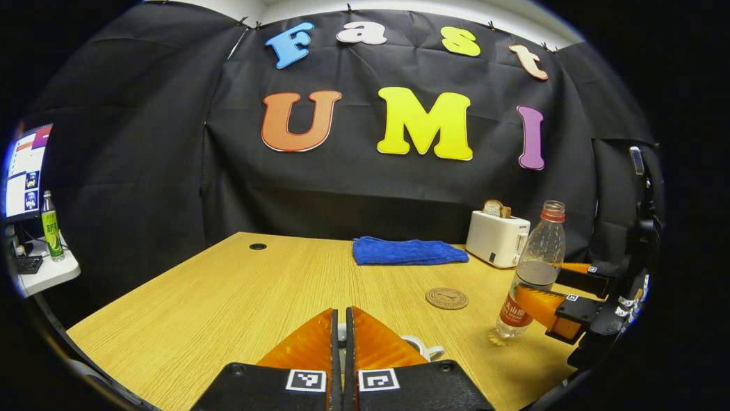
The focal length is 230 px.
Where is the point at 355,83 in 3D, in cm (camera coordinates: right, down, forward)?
(-2.4, -56.4, 77.5)

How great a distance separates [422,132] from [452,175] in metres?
0.204

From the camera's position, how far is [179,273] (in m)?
0.329

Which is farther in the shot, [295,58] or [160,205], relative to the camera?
[295,58]

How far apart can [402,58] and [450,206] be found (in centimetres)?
72.2

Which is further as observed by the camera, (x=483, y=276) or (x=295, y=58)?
(x=295, y=58)

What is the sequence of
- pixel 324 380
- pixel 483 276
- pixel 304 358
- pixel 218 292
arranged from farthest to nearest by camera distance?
pixel 483 276, pixel 218 292, pixel 304 358, pixel 324 380

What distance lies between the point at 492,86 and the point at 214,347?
3.923 ft

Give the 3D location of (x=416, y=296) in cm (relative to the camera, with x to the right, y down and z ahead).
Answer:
(10.6, 20.0, 39.6)

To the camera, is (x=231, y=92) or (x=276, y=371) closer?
(x=276, y=371)

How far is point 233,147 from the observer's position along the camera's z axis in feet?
2.462

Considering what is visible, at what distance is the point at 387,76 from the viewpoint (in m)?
0.753

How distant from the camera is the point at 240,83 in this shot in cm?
73.4

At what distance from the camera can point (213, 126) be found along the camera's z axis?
0.724 m

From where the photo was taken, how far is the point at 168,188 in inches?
22.64

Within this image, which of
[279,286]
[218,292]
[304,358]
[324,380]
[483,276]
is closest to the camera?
[324,380]

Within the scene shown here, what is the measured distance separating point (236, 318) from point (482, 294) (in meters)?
0.473

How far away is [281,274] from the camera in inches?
17.24

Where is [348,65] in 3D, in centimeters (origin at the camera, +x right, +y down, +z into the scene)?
(-5.0, -68.7, 77.4)

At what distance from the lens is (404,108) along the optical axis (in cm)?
75.0

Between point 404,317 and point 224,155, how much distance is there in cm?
88.9

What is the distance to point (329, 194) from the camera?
76.1 centimetres

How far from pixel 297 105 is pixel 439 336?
93.4 centimetres
